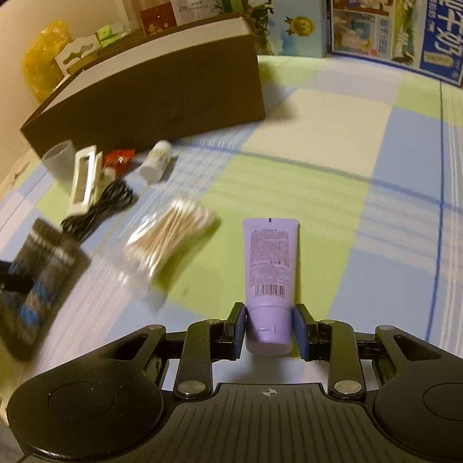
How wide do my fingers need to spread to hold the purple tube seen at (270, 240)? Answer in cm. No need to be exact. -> 3 cm
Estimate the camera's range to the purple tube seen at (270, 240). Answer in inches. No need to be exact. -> 7 in
